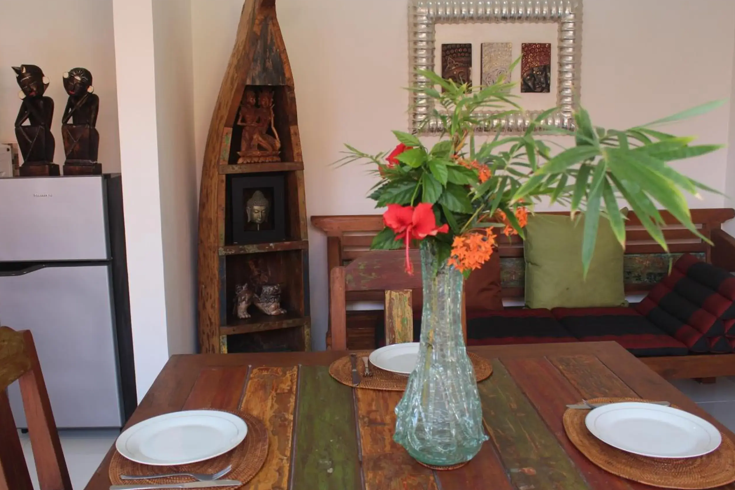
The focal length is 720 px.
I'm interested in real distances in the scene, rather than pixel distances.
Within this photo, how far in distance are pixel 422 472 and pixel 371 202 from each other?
7.45ft

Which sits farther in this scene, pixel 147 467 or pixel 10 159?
pixel 10 159

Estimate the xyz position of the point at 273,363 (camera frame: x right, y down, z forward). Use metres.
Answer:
(-0.24, 0.31, 1.86)

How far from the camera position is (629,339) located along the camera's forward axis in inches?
118

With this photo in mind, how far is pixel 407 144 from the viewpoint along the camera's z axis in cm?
125

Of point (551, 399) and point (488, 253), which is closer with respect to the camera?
point (488, 253)

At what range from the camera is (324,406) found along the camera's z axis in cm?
158

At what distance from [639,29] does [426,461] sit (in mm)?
2951

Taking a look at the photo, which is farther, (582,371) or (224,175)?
(224,175)

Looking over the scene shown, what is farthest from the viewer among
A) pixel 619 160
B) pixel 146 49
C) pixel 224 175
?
pixel 224 175

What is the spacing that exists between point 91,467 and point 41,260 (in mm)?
855

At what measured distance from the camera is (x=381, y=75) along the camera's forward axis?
350 cm

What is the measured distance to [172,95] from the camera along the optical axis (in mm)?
2913

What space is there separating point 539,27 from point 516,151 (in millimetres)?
2576

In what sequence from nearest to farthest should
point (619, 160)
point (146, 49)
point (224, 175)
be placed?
point (619, 160)
point (146, 49)
point (224, 175)

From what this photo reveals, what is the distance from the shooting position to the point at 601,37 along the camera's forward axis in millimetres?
3553

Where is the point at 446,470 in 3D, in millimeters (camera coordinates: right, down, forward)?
(141, 405, 1300)

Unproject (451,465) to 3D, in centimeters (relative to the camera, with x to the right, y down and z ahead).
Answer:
(15, 40, 131)

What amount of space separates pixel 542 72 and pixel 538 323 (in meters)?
1.25

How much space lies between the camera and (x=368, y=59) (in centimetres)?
348

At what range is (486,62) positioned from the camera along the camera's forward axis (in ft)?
11.4

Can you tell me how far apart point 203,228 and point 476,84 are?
1498mm

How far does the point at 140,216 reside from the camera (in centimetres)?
270
